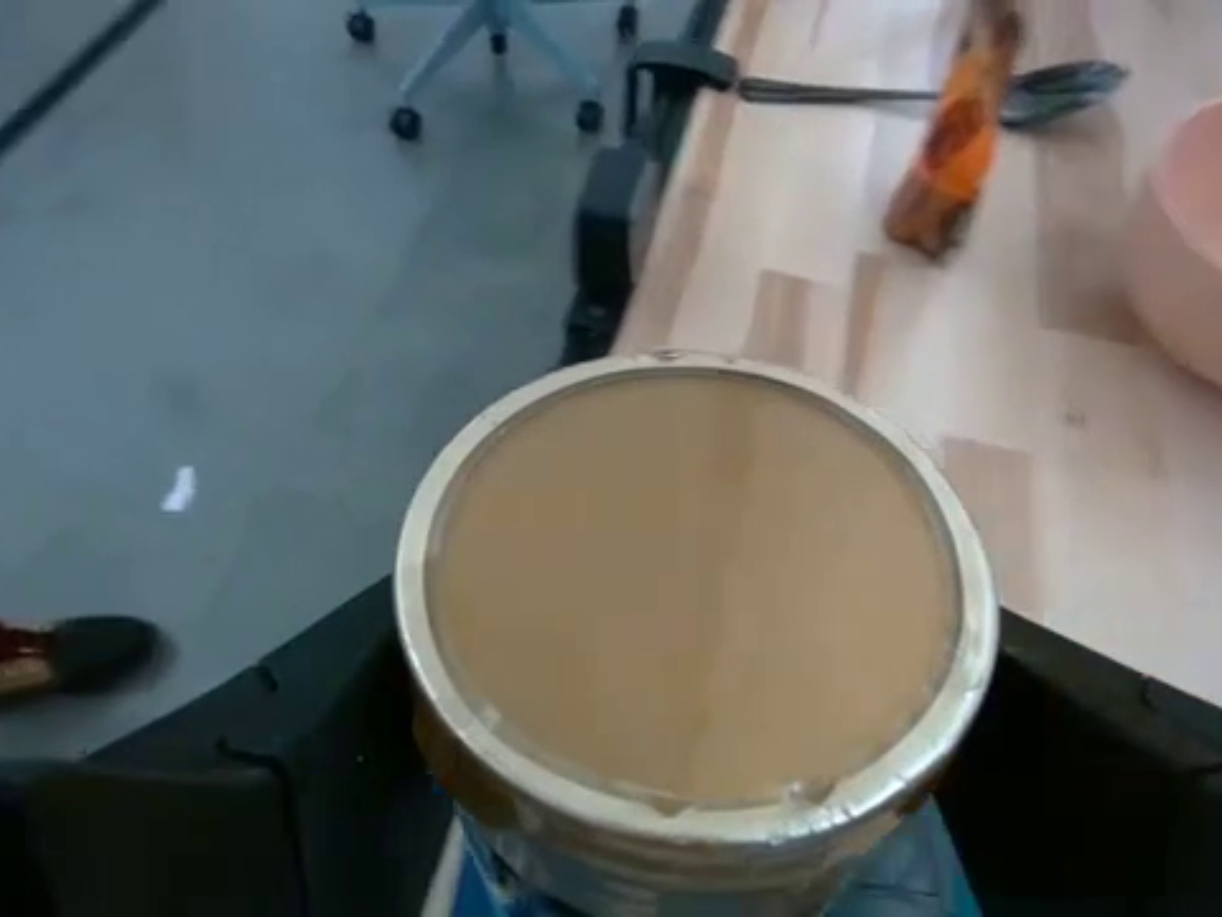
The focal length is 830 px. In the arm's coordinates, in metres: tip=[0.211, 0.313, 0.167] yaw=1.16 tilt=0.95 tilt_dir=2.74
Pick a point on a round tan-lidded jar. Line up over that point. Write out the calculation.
Round tan-lidded jar: pixel (701, 607)
Going straight down, the gripper lands at: (677, 602)
Offset right in the picture ≈ 0.000 m
Offset up in the picture ≈ -0.012 m
Picture right, in the arm's axes = (cos(yaw), sin(yaw)) = (cos(1.16), sin(1.16)) = (0.399, 0.917)
Picture up, in the arm's axes = (-sin(yaw), cos(yaw)) = (-0.917, 0.399)
Move = offset right · picture right + offset up · picture up = 0.000 · (0.399, 0.917) + (-0.012) · (-0.917, 0.399) = (0.011, -0.005) m
Goal = tip + move = (0.211, 0.313) + (0.011, -0.005) = (0.222, 0.308) m
Distance to move = √(0.011² + (-0.005)²) = 0.012 m
Already lined up (within 0.02 m)? 0.012 < 0.02, so yes
